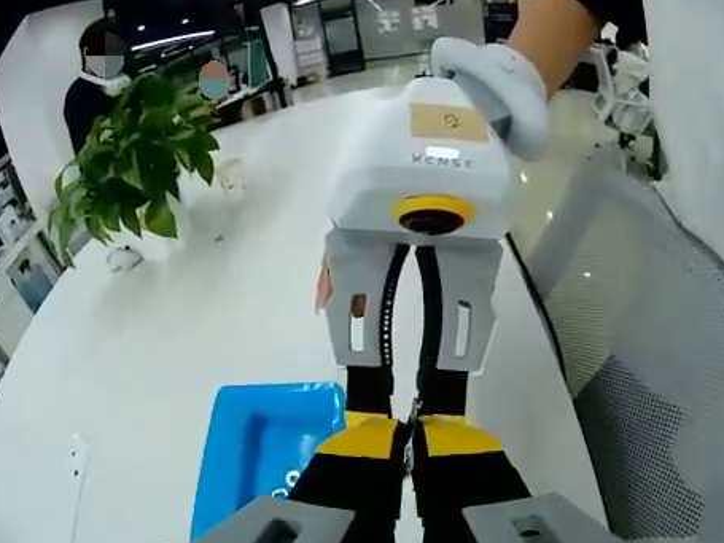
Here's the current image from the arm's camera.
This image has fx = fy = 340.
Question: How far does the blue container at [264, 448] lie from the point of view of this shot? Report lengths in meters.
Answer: 0.277 m

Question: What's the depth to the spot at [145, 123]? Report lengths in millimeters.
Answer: 439 mm

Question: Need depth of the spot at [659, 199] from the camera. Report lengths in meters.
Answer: 0.200 m

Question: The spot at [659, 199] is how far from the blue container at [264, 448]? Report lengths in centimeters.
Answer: 42.4 cm

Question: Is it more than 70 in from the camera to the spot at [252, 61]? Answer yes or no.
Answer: no

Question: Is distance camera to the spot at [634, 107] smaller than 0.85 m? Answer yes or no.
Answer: no

